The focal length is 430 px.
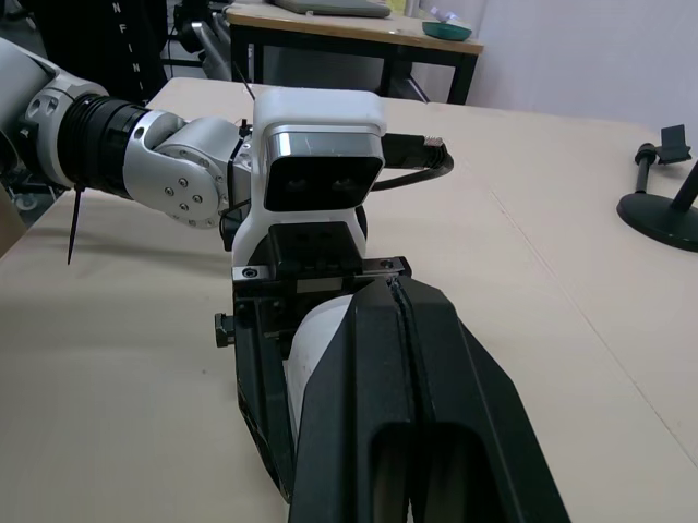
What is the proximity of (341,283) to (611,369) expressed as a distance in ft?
0.707

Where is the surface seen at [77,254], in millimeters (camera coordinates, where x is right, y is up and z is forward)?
(-199, 7, 305)

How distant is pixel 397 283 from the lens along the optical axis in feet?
0.284

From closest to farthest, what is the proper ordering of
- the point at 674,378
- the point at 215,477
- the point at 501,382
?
the point at 501,382
the point at 215,477
the point at 674,378

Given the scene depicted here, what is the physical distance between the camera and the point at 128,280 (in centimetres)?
29.3

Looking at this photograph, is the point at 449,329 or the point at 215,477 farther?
the point at 215,477

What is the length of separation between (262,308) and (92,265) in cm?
20.6

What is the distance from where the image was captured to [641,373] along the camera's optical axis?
0.276m

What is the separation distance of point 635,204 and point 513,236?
0.172 metres

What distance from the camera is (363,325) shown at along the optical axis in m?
0.070

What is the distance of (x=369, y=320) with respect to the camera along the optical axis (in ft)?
0.233

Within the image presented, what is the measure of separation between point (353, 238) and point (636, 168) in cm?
59.7

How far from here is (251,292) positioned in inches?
6.35

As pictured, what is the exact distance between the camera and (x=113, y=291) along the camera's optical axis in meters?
0.286

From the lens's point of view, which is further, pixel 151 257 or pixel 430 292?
pixel 151 257

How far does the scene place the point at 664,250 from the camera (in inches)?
16.53

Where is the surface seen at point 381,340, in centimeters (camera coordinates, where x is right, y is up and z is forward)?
(0.5, -1.2, 6.7)
